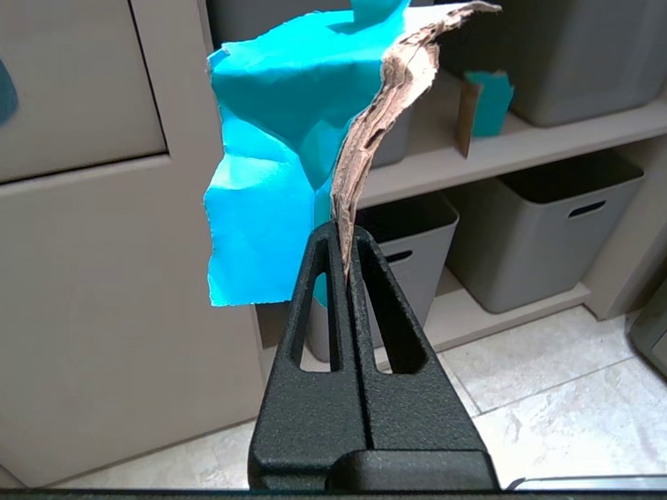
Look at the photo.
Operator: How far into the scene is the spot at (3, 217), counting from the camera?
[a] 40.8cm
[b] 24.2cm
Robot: [a] 40.8cm
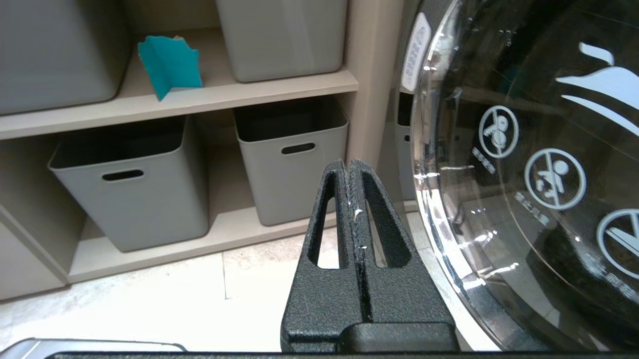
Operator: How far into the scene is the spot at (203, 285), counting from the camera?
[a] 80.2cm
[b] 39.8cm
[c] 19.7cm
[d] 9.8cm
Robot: [a] 80.2cm
